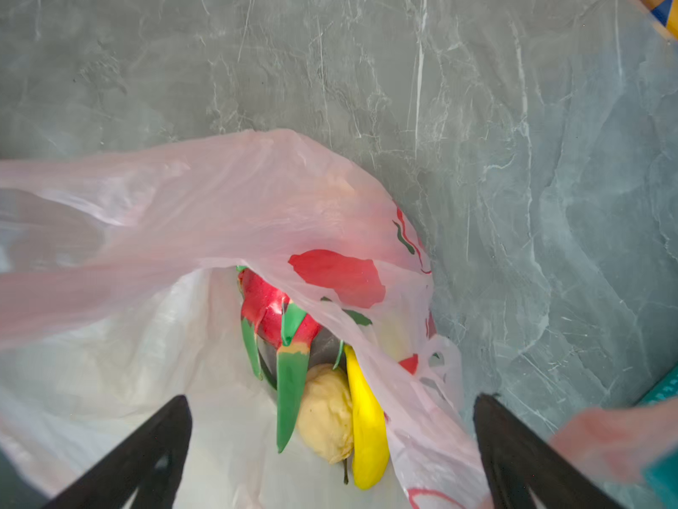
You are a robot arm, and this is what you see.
(1) From the camera's perspective on the wrist, up or down to point at the banana near x=370, y=460?
Solution: down
(2) Along the approach vector, what's the offset from the TCP to the banana near x=370, y=460, in cm? Digits only.
Solution: 9.0
(3) How far left or right should I steer the arm to line up with the banana near x=370, y=460, in cm? Digits only. Positive means left.
Solution: -3.8
